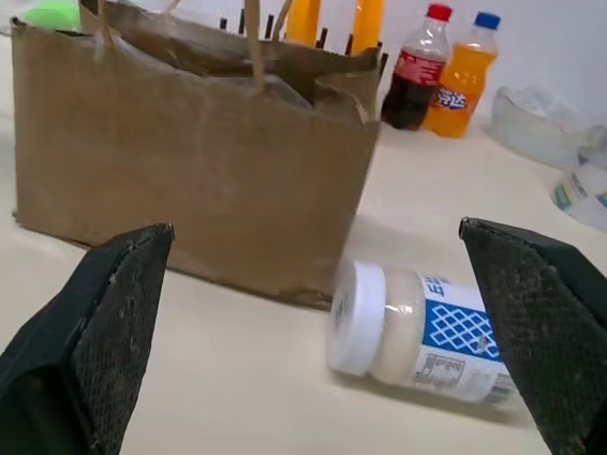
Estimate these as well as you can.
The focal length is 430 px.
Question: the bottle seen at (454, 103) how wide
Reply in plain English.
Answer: Side to side, the width of the bottle seen at (454, 103) is about 2.1 inches.

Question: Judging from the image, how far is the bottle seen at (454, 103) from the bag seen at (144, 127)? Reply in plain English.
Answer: The vector from the bottle seen at (454, 103) to the bag seen at (144, 127) has a length of 17.7 inches.

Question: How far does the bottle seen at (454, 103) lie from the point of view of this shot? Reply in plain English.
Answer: From the look of it, the bottle seen at (454, 103) is 21.5 inches from the camera.

